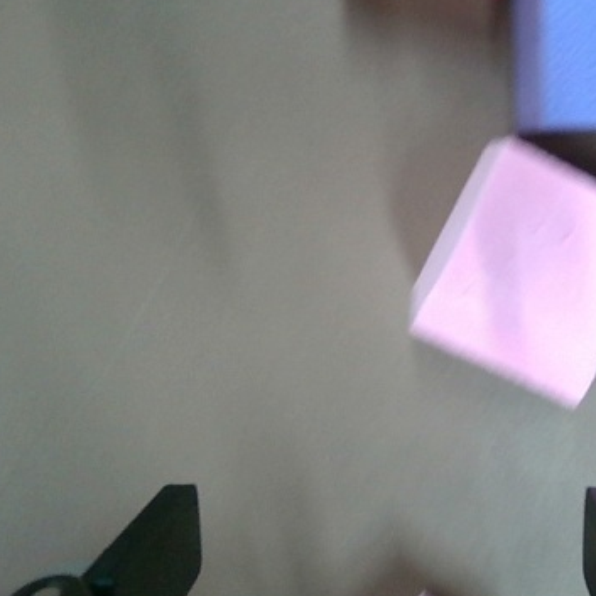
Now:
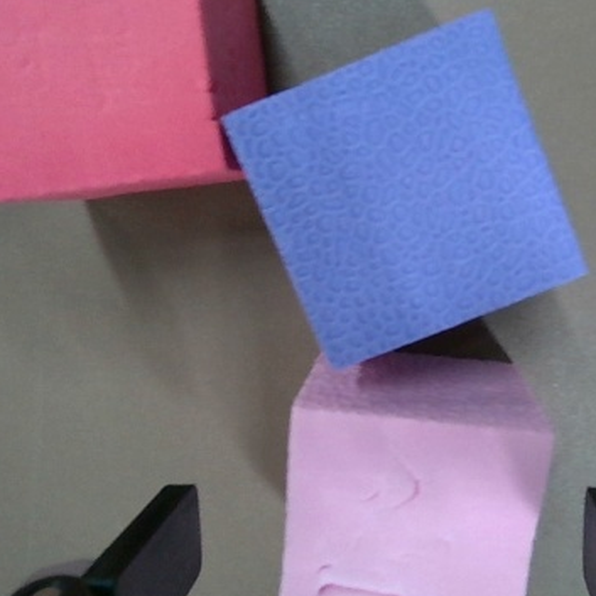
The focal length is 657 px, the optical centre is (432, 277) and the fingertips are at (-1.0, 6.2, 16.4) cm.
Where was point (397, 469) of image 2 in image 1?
[560, 218]
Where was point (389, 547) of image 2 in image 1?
[529, 272]
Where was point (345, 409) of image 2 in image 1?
[540, 160]
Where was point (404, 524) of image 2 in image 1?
[547, 259]
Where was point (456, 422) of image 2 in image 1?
out of view
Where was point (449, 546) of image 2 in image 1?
[572, 288]
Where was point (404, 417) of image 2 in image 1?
[579, 182]
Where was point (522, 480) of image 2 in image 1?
out of view
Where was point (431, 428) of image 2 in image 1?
[595, 197]
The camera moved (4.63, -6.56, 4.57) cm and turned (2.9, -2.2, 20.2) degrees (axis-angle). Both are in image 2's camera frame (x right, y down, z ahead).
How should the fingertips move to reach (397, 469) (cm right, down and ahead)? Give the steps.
Same point in image 1: (560, 218)
Lens distortion: small
Corrected for the turn = (560, 218) rotated by (-2.9, 2.2, -20.2) degrees = (563, 205)
Parallax in y = 205 − 469 = -264 px
Pixels from centre = 205 − 277 = -72 px
Depth = (focal length × move down − pixels from centre × move ahead) ÷ parallax = (657 × (-6.56) − (-72) × 4.57) ÷ (-264) = (-4309.92 − (-329.04)) ÷ (-264) = -3980.88 ÷ (-264) = 15.1 cm
Right of the camera = (x − centre x) × depth ÷ focal length = (397 − 432) × 15.1 ÷ 657 = -0.8 cm
Down from the camera = (y − centre y) × depth ÷ focal length = (469 − 277) × 15.1 ÷ 657 = 4.4 cm
From the fingertips = (right, down, depth) − fingertips = (-0.8, 4.4, 15.1) − (-1.0, 6.2, 16.4) = (0.2, -1.8, -1.3) cm
Is that point where the fingertips would close? no
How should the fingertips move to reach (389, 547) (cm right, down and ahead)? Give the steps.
Same point in image 1: (529, 272)
Lens distortion: small
Corrected for the turn = (529, 272) rotated by (-2.9, 2.2, -20.2) degrees = (552, 267)
Parallax in y = 267 − 547 = -280 px
Pixels from centre = 267 − 277 = -10 px
Depth = (focal length × move down − pixels from centre × move ahead) ÷ parallax = (657 × (-6.56) − (-10) × 4.57) ÷ (-280) = (-4309.92 − (-45.7)) ÷ (-280) = -4264.22 ÷ (-280) = 15.2 cm
Right of the camera = (x − centre x) × depth ÷ focal length = (389 − 432) × 15.2 ÷ 657 = -1.0 cm
Down from the camera = (y − centre y) × depth ÷ focal length = (547 − 277) × 15.2 ÷ 657 = 6.2 cm
From the fingertips = (right, down, depth) − fingertips = (-1.0, 6.2, 15.2) − (-1.0, 6.2, 16.4) = (0.0, 0.0, -1.2) cm
Is that point where the fingertips would close? yes
